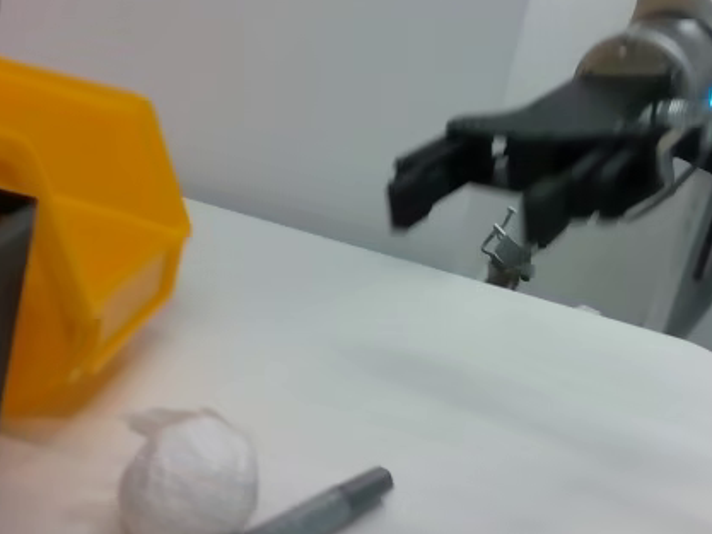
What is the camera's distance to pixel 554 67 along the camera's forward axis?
2.506m

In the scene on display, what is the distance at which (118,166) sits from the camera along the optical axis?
517mm

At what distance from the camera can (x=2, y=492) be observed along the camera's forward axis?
38.5 centimetres

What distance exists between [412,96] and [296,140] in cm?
9.9

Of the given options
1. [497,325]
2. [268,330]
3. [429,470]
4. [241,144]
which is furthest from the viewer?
[241,144]

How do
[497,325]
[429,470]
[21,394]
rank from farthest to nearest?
[497,325] > [429,470] > [21,394]

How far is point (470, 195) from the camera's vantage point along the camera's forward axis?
0.829 m

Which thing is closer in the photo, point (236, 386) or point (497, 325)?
point (236, 386)

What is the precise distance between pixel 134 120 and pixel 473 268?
2.098 m

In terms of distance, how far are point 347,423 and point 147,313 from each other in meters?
0.109

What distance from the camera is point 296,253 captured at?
73.9cm

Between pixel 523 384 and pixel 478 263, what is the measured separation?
1959 millimetres

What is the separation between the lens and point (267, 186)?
83.5cm

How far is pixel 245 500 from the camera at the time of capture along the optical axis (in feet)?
1.217

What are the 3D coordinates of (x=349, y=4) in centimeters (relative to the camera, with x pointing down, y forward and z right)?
(-20.2, 79.0, -0.5)

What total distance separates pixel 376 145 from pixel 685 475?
0.370m

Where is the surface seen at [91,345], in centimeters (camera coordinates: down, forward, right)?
(3.1, 41.4, -10.5)

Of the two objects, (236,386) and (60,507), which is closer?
(60,507)

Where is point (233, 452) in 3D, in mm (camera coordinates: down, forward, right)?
(66, 371, -43)

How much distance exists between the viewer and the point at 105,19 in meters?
0.808

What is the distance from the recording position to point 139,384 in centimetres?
49.1

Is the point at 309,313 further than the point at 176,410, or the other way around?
the point at 309,313

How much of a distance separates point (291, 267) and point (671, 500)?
0.296 m
